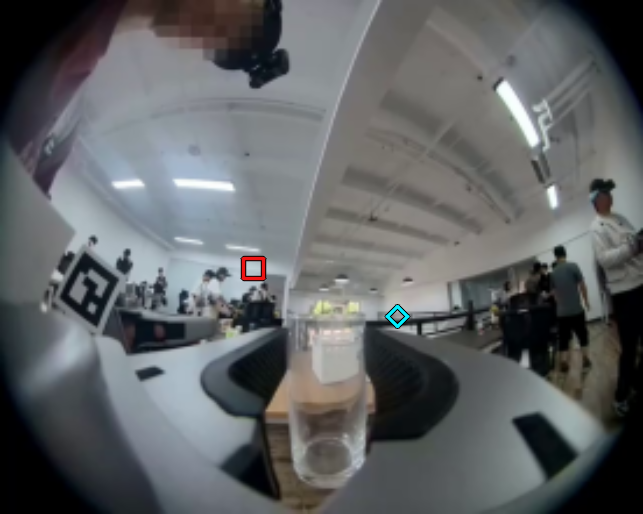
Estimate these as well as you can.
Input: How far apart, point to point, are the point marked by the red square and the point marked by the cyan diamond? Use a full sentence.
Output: The point marked by the red square and the point marked by the cyan diamond sit about 21.2 feet from each other.
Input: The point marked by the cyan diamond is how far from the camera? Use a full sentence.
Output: The point marked by the cyan diamond sits 20.8 feet from the camera.
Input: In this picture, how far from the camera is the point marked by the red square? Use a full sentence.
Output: The camera depth at the point marked by the red square is 18.0 feet.
